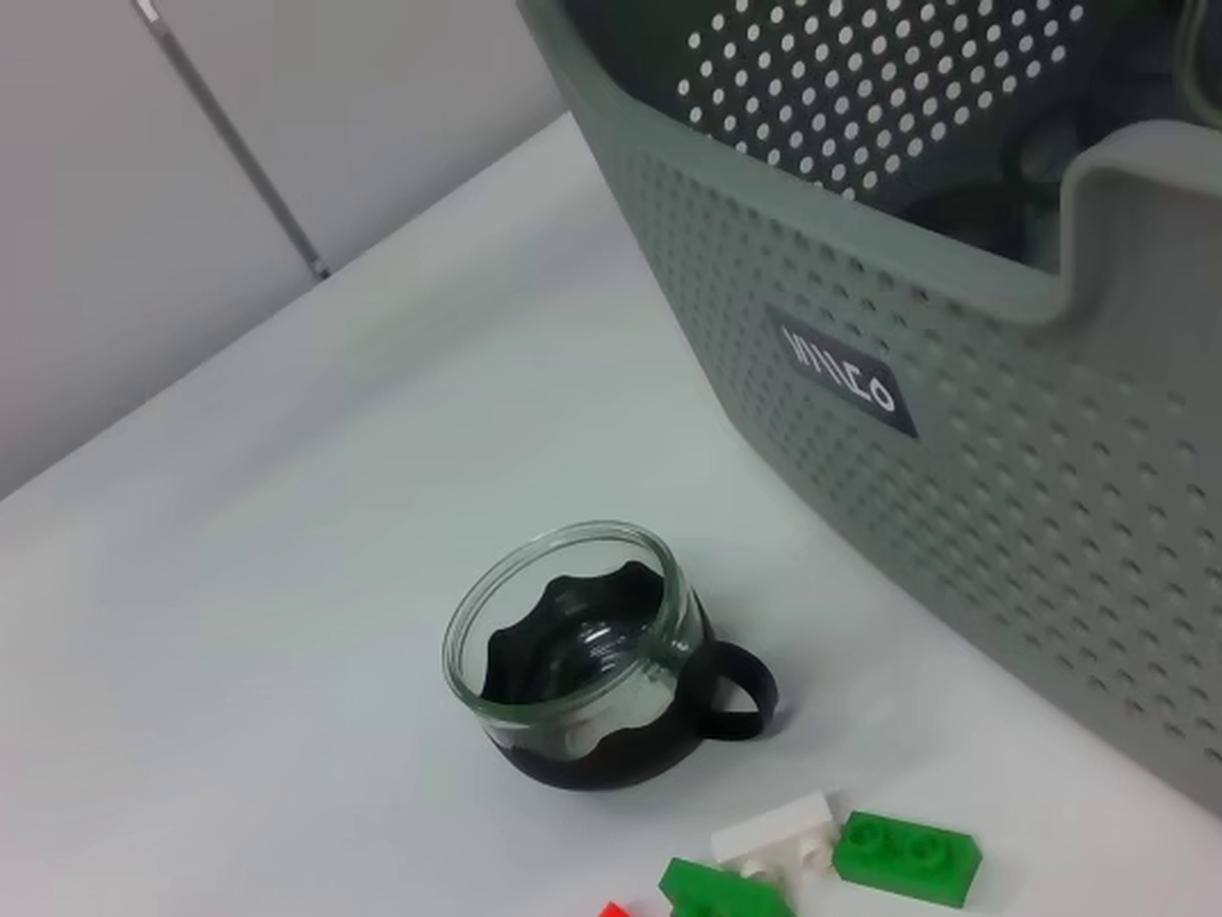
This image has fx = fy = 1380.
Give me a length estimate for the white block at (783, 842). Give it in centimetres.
I'd put the white block at (783, 842) at 3.1 centimetres.
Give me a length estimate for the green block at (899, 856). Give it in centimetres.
I'd put the green block at (899, 856) at 3.2 centimetres.
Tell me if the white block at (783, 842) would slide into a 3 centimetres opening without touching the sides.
Yes
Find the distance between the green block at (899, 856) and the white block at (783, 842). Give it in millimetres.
Roughly 29 millimetres.
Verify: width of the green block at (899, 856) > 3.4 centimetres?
No
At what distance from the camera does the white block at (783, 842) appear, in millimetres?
The depth is 352 millimetres.
